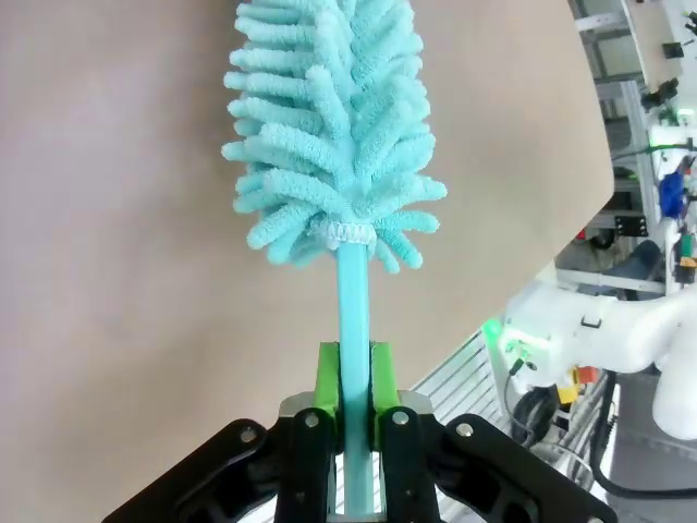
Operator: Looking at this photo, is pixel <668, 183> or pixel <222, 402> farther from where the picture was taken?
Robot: Pixel <668, 183>, I'd say.
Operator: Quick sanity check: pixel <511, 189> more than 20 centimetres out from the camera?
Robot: Yep.
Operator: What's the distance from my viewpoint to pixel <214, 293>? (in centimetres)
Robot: Close to 24.6 centimetres.
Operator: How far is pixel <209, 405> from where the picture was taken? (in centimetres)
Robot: I'd estimate 25.0 centimetres.
